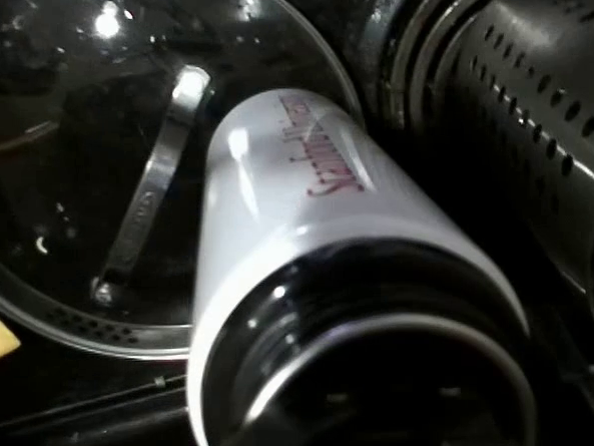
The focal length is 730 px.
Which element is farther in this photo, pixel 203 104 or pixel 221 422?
pixel 203 104

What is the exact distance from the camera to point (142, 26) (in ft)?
1.200

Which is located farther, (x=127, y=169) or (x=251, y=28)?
(x=127, y=169)

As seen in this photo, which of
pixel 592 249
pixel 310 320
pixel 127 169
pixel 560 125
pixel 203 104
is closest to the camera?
pixel 310 320

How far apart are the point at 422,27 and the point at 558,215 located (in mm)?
154

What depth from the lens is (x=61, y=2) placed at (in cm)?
35.7

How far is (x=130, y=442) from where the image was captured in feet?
1.549

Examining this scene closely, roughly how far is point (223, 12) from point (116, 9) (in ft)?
0.161

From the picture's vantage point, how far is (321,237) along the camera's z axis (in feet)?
0.479

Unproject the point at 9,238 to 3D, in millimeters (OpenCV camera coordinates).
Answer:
(-155, 9, 417)

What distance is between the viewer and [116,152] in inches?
15.60

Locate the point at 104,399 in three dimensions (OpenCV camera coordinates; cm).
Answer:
(-12.1, 11.3, 47.5)

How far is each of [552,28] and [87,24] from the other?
213 mm

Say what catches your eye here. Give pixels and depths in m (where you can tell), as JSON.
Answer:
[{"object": "flask", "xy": [316, 170]}, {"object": "perforated steel utensil holder", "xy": [555, 101], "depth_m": 0.263}, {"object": "glass lid", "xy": [55, 170]}]

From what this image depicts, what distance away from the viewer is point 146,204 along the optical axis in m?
0.335

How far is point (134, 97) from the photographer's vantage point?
0.382 m

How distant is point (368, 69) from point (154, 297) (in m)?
0.183

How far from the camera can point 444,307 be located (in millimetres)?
131
